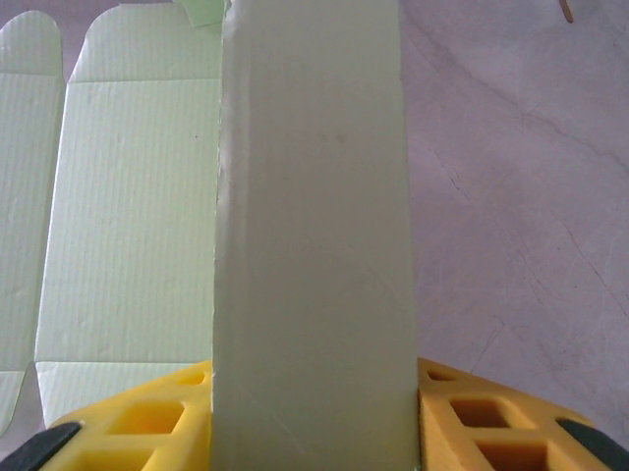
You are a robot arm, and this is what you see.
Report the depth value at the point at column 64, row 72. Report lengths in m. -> I'd estimate 0.186 meters.
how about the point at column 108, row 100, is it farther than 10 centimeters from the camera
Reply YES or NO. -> YES
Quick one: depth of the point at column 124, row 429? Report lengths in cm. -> Approximately 6.6 centimeters.
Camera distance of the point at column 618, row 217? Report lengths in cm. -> I'd say 21.3 centimeters.
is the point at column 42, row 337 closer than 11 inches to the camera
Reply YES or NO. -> YES
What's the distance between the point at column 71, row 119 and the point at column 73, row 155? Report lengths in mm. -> I get 19 millimeters.
